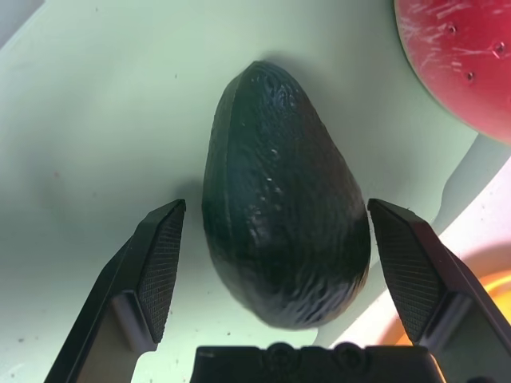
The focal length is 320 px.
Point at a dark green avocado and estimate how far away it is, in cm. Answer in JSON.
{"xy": [286, 223], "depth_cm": 10.1}
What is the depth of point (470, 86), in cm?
12.0
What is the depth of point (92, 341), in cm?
6.6
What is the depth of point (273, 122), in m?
0.102
